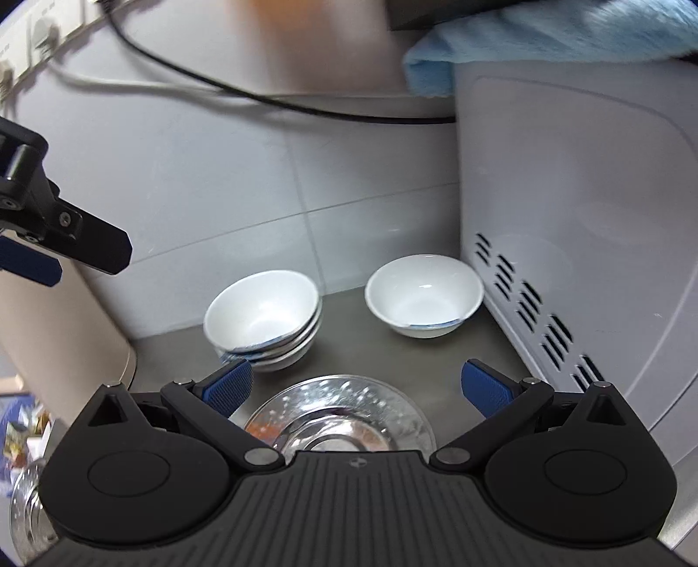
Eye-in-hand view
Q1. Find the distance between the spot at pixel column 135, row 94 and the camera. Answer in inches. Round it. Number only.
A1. 8

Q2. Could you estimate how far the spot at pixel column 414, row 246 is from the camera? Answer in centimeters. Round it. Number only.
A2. 37

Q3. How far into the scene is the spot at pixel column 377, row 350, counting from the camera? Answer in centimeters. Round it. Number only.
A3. 33

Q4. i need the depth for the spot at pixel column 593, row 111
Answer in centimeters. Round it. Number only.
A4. 10

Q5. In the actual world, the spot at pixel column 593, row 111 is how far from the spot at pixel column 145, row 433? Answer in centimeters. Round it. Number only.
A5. 20

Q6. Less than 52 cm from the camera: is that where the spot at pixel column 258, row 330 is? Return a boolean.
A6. True

